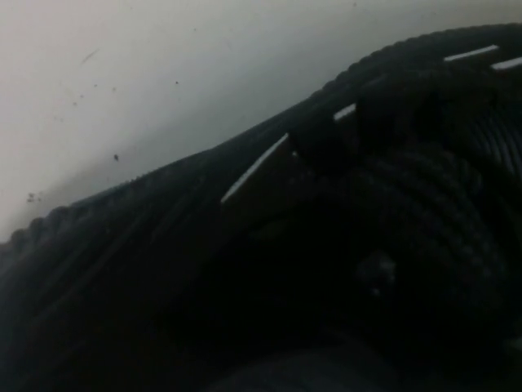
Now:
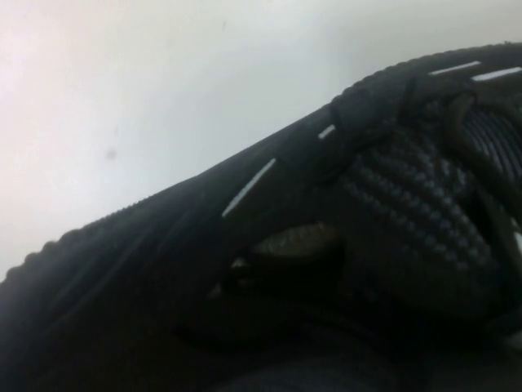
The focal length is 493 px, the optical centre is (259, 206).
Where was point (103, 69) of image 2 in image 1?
out of view
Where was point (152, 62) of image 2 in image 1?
out of view
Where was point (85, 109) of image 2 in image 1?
out of view
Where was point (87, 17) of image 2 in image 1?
out of view
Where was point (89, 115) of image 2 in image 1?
out of view
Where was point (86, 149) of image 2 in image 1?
out of view
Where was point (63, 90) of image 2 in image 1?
out of view
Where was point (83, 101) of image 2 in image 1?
out of view
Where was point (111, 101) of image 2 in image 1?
out of view
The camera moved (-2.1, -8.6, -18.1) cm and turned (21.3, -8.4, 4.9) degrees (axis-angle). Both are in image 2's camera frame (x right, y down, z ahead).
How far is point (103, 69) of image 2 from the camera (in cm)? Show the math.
Match in image 1: out of view, so can't triangulate
Depth ≈ 48.7 cm
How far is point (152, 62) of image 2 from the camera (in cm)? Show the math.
Match in image 1: out of view, so can't triangulate
Depth ≈ 49.3 cm
